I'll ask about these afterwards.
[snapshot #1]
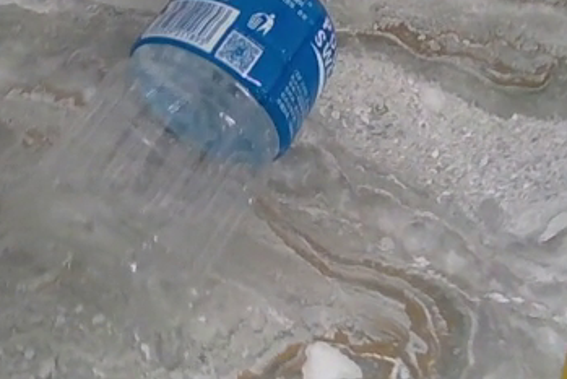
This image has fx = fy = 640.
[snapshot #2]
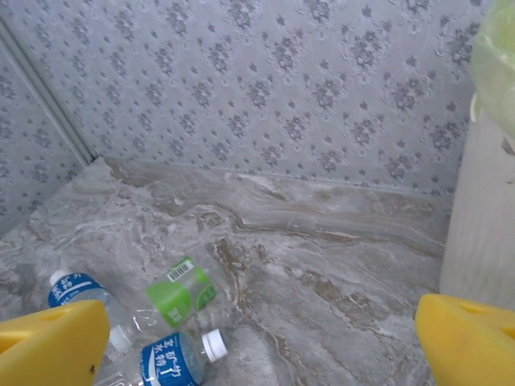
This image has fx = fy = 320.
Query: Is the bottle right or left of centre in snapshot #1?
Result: Left
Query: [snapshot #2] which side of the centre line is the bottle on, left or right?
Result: Left
